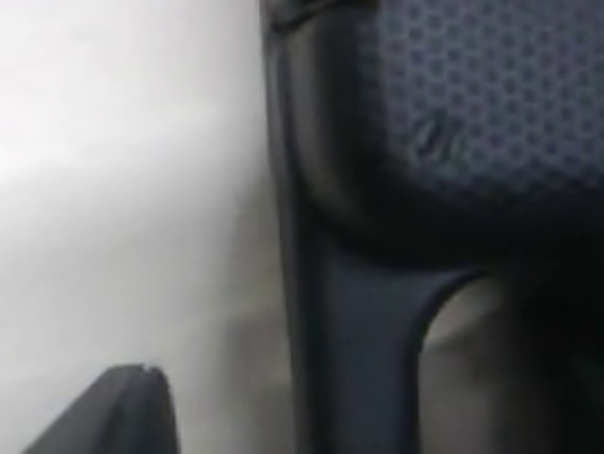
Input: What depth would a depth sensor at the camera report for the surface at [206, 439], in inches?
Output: 6.3 inches
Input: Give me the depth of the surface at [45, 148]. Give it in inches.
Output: 6.3 inches
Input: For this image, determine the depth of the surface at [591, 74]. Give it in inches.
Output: 4.3 inches
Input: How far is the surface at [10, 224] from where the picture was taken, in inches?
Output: 6.2 inches
